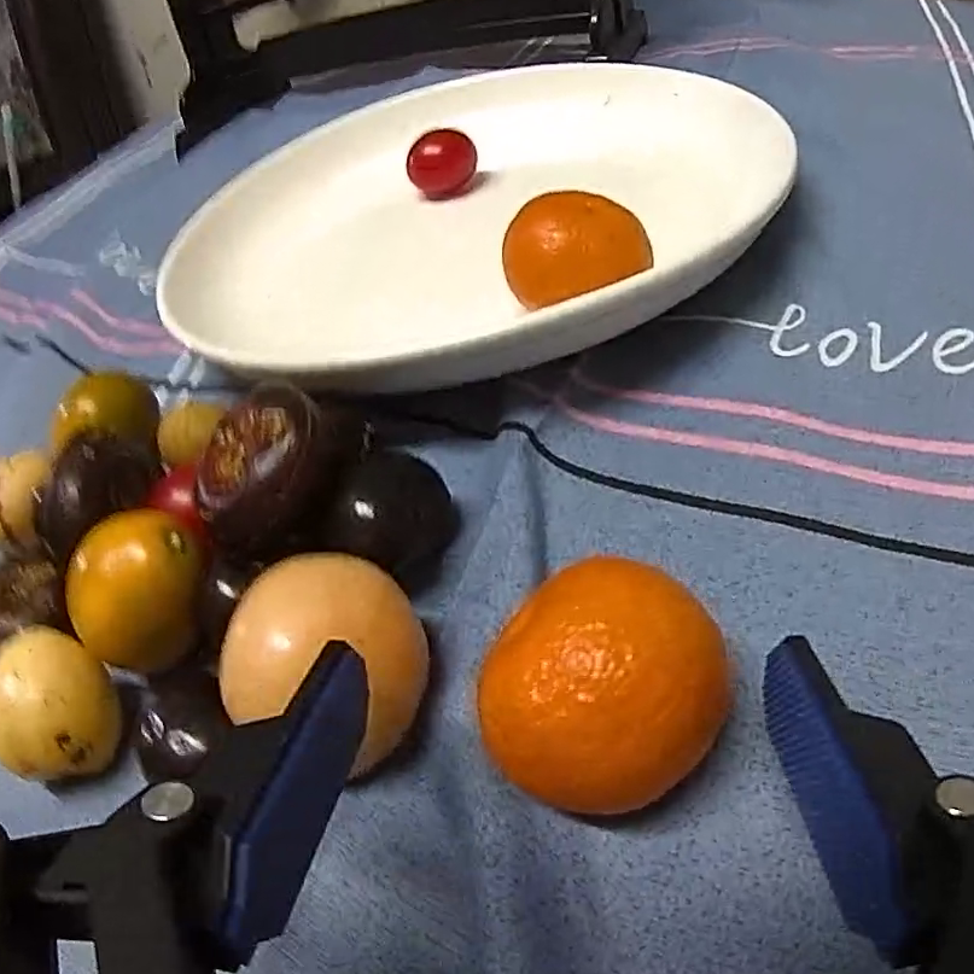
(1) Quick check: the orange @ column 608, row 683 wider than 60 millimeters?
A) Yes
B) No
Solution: B
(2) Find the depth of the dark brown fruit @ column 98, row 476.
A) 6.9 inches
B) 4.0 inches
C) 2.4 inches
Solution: A
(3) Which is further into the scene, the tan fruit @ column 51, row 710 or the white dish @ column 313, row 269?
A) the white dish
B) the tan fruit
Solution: A
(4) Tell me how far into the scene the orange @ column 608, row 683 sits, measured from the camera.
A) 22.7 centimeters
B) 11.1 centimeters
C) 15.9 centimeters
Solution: B
